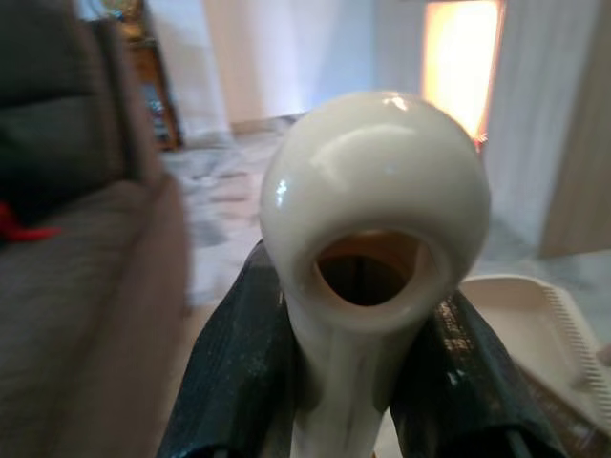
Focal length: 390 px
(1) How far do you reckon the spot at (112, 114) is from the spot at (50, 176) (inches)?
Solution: 7.0
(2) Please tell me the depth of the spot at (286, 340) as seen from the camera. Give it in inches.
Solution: 2.4
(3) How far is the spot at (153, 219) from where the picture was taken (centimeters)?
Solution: 83.6
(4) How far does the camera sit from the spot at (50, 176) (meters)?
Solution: 0.729
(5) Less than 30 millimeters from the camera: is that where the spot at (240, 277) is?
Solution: No.
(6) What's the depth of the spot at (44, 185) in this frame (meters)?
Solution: 0.728
